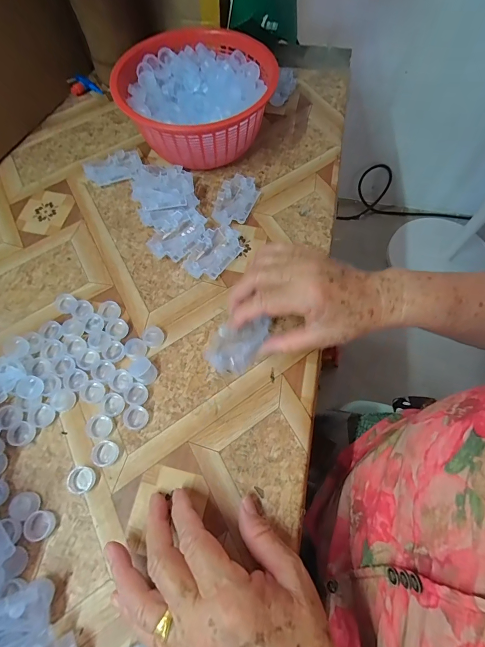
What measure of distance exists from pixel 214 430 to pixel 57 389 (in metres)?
0.151

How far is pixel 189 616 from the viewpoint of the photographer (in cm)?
19.7

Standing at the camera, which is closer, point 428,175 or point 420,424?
point 420,424

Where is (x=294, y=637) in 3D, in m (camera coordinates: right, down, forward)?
(0.030, 0.183, 0.192)

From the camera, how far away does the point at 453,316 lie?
28.9cm

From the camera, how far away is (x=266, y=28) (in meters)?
0.465

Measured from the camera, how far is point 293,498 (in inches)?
10.45

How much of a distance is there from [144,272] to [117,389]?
5.10 inches

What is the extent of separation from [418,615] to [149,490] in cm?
20.5

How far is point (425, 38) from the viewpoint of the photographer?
961mm

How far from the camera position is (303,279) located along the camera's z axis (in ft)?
0.865

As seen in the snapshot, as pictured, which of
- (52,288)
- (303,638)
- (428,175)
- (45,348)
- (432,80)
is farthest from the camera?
(428,175)

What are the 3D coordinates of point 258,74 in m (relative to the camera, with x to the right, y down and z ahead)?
(0.020, -0.307, 0.405)

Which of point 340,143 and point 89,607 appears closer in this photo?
point 89,607

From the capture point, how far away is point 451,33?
0.922 metres

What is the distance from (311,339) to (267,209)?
0.184 meters

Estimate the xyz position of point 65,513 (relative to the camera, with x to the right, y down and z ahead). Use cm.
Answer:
(-14.2, 15.3, 26.4)

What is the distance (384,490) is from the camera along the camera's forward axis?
286 millimetres

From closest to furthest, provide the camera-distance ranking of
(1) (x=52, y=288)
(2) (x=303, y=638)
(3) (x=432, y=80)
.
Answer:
(2) (x=303, y=638) → (1) (x=52, y=288) → (3) (x=432, y=80)

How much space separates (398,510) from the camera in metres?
0.264

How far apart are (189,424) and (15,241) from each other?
296 millimetres

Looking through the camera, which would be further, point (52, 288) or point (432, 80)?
point (432, 80)

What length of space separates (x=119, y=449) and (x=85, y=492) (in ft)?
0.131
